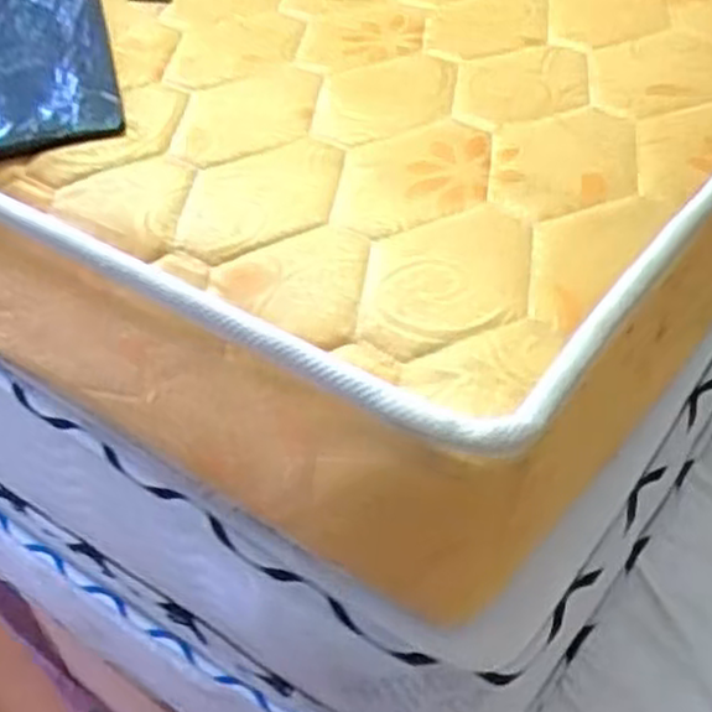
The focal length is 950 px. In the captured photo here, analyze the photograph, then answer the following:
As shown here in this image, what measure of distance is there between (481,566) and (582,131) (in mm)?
340

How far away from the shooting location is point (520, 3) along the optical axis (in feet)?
2.744

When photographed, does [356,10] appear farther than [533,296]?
Yes

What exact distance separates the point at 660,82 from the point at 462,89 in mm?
160

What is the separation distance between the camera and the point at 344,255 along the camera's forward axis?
0.627m

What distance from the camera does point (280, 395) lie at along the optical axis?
1.922ft

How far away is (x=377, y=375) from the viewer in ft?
1.865

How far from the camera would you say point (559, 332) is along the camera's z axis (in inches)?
23.46

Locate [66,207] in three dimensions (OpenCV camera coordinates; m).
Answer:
(-0.211, -0.108, 0.687)

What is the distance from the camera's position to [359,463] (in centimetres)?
56.7

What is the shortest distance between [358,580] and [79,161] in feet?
1.207

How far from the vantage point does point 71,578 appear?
983 millimetres

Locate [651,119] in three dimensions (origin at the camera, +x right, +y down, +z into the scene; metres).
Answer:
(0.228, -0.182, 0.740)

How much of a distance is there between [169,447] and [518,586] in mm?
266

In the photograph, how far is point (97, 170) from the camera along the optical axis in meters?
0.696

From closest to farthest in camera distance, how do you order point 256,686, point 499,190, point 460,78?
point 499,190 < point 460,78 < point 256,686

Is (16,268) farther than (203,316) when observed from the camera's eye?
Yes

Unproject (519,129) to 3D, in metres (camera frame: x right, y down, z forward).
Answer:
(0.125, -0.174, 0.733)

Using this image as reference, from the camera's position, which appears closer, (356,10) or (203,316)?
(203,316)

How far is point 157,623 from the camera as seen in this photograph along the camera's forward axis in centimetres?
91.7

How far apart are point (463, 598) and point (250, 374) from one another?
19.5 cm

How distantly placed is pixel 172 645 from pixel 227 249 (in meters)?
0.456

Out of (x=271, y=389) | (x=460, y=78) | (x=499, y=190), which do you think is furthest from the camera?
(x=460, y=78)
